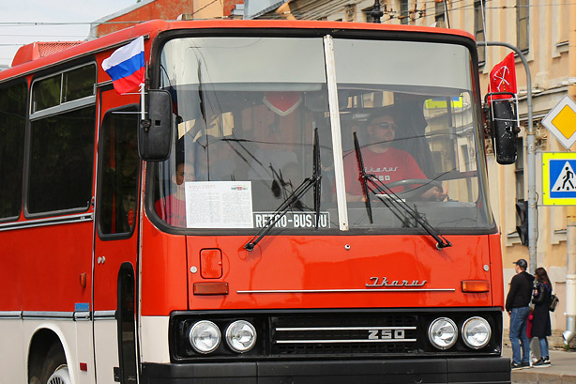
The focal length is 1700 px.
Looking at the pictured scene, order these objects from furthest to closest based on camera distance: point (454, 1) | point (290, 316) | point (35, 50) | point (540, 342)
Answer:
point (454, 1) → point (540, 342) → point (35, 50) → point (290, 316)

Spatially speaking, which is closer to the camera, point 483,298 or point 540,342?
point 483,298

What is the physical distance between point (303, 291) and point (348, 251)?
407mm

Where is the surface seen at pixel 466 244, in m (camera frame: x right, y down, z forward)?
(1.17, 0.35, 11.26)

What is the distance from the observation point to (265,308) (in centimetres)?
1065

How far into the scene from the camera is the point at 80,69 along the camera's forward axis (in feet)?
39.9

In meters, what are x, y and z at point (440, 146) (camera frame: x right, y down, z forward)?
(1.00, -0.30, 11.28)

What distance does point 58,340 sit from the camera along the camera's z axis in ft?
40.4

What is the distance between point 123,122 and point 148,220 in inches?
36.1

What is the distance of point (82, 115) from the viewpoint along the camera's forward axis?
12.1 m

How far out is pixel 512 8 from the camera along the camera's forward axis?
40.9 metres

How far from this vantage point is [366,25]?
11457 mm

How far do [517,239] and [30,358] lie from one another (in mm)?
28659

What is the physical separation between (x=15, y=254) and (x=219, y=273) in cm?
288

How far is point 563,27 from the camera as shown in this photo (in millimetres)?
38154

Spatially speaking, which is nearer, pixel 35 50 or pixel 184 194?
pixel 184 194

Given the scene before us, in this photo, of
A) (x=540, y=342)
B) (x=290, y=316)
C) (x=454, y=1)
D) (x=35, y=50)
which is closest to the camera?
(x=290, y=316)

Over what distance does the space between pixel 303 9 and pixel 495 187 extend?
1457 cm

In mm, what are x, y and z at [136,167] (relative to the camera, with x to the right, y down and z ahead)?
(-987, -159, 11051)

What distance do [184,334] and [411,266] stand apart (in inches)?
61.7

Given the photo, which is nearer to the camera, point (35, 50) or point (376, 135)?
point (376, 135)

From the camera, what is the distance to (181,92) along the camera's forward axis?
35.8 feet

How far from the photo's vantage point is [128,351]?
1106cm
